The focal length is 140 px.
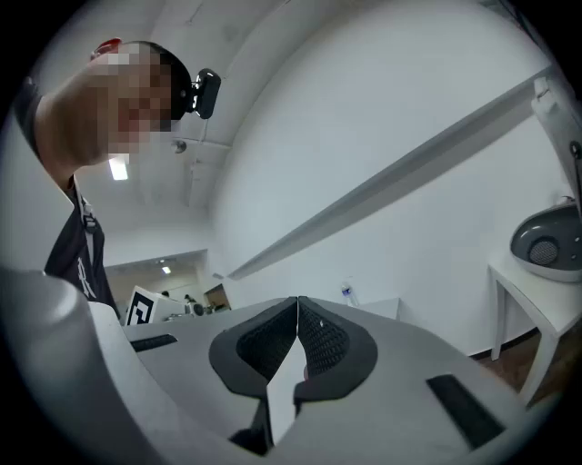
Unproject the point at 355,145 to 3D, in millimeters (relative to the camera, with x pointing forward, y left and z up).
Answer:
(604, -318, 433)

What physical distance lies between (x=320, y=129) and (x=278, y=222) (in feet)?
2.43

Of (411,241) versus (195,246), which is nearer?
(411,241)

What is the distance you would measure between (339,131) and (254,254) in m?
1.38

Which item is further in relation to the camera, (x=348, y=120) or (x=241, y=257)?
(x=241, y=257)

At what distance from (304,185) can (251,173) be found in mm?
709

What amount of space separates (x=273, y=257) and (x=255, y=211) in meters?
0.54

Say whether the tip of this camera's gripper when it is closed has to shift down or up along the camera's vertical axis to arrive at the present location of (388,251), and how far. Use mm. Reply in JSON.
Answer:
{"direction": "down", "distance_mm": 69}

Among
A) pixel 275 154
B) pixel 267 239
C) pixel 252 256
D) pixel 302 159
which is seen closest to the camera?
pixel 302 159

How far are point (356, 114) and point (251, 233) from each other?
1.37 m

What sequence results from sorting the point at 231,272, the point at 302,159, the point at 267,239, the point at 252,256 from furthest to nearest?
the point at 231,272 > the point at 252,256 > the point at 267,239 > the point at 302,159

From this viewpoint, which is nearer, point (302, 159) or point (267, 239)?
point (302, 159)

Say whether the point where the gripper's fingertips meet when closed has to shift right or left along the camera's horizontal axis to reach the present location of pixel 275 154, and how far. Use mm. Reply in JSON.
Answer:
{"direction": "left", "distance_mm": 131}

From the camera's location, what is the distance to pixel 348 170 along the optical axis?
2.168ft

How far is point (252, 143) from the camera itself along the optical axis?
1.23 meters

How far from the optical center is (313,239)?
3.515 ft

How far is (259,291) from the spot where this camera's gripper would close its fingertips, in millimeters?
2003

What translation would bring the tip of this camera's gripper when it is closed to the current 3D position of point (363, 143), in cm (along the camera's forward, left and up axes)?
(46.7, -35.6, 48.2)

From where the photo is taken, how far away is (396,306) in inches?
24.41

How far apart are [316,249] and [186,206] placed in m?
2.63

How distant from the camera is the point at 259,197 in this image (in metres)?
1.26

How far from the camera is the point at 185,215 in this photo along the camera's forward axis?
222.4 cm

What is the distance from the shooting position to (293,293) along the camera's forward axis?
4.474ft

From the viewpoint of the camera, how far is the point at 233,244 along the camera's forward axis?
1874 millimetres

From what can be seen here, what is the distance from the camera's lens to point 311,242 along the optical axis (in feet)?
3.57

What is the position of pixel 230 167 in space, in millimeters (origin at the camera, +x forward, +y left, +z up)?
(1615, 816, 819)

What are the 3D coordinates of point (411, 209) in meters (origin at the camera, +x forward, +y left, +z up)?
(0.566, -0.600, 0.105)
